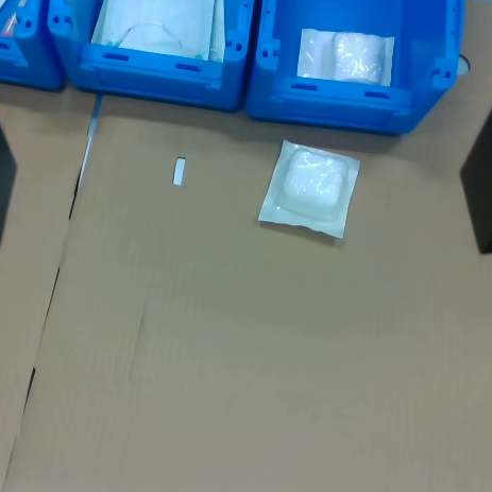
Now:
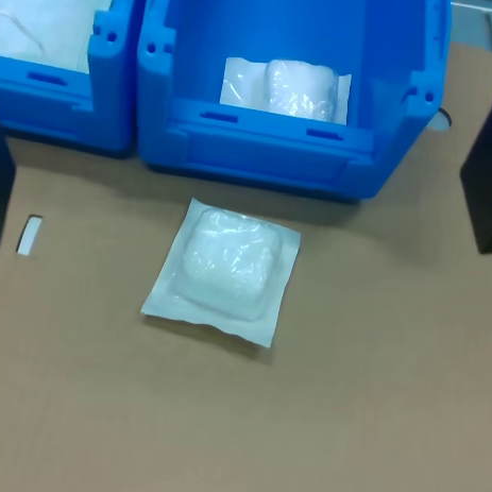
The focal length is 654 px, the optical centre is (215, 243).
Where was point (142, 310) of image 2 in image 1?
[259, 218]
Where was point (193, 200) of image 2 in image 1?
[285, 141]
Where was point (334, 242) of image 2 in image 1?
[382, 165]
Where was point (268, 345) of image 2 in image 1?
[341, 237]
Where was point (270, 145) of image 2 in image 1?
[339, 104]
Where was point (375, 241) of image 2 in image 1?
[411, 163]
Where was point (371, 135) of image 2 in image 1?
[409, 93]
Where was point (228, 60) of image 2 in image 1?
[303, 30]
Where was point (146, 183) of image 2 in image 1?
[250, 129]
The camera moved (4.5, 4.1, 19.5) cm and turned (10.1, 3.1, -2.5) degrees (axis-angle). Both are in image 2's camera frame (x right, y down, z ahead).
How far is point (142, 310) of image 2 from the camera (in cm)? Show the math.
Same point in image 1: (259, 218)
Lens distortion: small
Without the rotation = (259, 218) rotated by (-10.1, -3.1, 2.5) degrees = (222, 335)
Parallax in x = 222 - 142 = 80 px
Pixels from centre = 222 - 215 = 7 px
Depth = (focal length × move right - pixels from centre × move ahead) / parallax = (654 × 4.5 - 7 × 19.5) / 80 = (2943 - 136.5) / 80 = 2806.5 / 80 = 35.1 cm
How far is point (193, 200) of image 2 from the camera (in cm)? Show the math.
Same point in image 1: (285, 141)
Lens distortion: small
Without the rotation = (285, 141) rotated by (-10.1, -3.1, 2.5) degrees = (251, 260)
Parallax in y = 260 - 200 = 60 px
Pixels from centre = 260 - 243 = 17 px
Depth = (focal length × move down - pixels from centre × move ahead) / parallax = (654 × 4.1 - 17 × 19.5) / 60 = (2681.4 - 331.5) / 60 = 2349.9 / 60 = 39.2 cm
